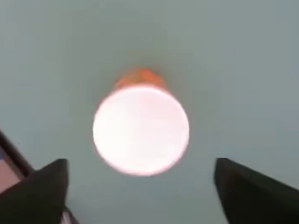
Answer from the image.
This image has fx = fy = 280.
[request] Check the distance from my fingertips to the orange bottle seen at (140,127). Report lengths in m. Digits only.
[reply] 0.019
